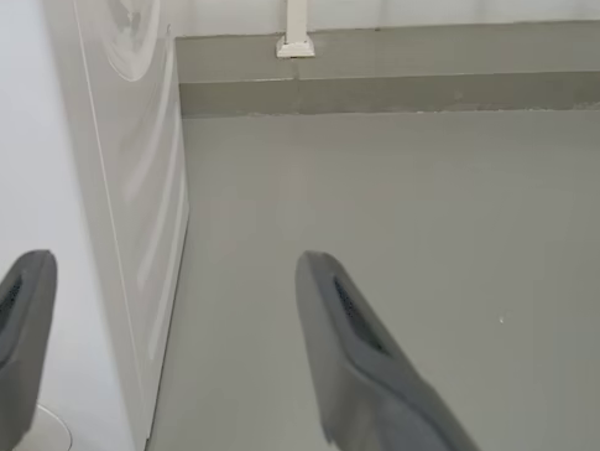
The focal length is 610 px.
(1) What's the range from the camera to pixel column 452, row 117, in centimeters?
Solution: About 108.6 cm
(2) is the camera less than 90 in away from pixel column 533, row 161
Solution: Yep
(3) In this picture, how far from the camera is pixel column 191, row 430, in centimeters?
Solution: About 59.5 cm
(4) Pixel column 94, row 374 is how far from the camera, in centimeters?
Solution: About 44.6 cm
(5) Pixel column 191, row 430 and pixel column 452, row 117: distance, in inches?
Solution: About 28.2 in
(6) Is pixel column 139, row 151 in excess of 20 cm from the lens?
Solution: Yep
